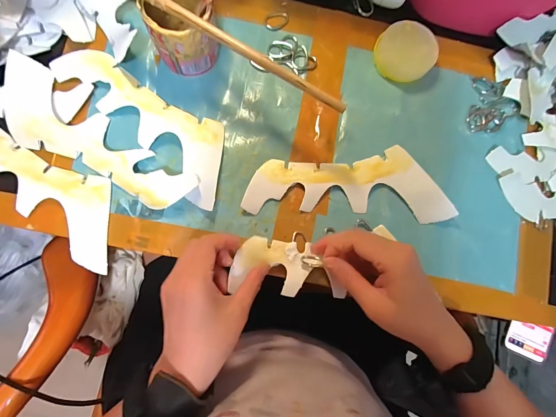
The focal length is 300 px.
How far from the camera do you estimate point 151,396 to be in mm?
237

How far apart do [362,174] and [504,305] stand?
0.718ft

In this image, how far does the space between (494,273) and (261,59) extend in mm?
342

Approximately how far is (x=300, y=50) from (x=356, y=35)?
7.0cm

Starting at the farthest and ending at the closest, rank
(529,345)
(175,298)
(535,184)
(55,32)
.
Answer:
(529,345), (535,184), (55,32), (175,298)

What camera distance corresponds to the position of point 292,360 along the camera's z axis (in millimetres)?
346

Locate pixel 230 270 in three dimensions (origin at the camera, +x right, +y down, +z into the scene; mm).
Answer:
(-48, 63, 302)

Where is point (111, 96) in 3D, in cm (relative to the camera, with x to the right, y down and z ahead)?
(-17.4, -11.7, 31.0)

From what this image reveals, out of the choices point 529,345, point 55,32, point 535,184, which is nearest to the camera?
point 55,32

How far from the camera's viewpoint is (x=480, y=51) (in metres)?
0.366

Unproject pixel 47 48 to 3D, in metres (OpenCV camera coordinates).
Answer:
(-0.248, -0.173, 0.320)

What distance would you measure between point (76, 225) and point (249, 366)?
0.769 feet

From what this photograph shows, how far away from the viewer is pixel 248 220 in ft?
1.046

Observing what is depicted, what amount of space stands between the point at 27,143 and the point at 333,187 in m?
0.318

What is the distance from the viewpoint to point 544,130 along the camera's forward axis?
355 millimetres

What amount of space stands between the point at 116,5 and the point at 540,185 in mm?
514

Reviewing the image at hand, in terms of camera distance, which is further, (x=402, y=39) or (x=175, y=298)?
(x=402, y=39)

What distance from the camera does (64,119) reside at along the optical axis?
0.306 m

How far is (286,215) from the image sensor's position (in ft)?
1.054

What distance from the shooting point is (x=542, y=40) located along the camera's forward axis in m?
0.344

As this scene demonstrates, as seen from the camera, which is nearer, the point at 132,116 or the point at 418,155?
the point at 132,116

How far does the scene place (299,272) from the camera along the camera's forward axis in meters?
0.301

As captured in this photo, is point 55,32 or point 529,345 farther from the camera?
point 529,345
